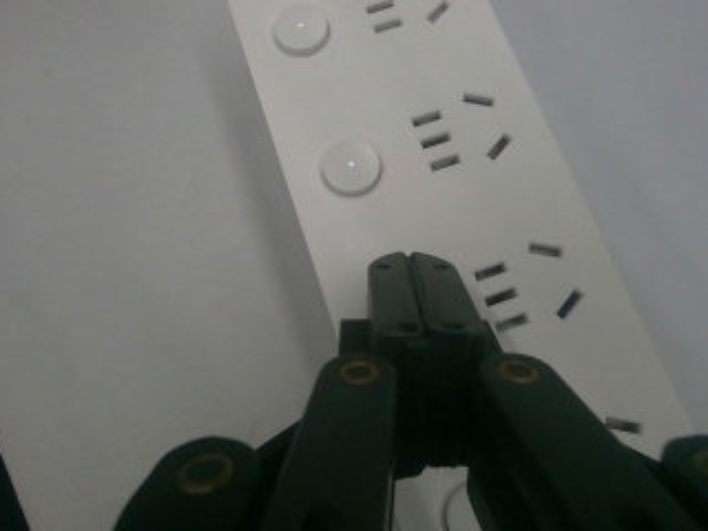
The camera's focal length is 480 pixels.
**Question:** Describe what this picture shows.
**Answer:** A dark gripper with closed fingers is positioned over a white power strip with slotted sockets and round buttons, lying on a pale surface.

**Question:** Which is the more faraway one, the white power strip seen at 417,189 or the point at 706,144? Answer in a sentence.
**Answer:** Of the white power strip seen at 417,189 and the point at 706,144, the more distant from the viewpoint is the point at 706,144.

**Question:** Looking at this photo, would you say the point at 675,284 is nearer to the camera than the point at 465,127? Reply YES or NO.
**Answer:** NO

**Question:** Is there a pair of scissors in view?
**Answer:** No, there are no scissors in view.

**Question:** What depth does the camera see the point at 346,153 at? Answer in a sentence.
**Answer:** The point at 346,153 has a depth from the camera of 119 millimeters.

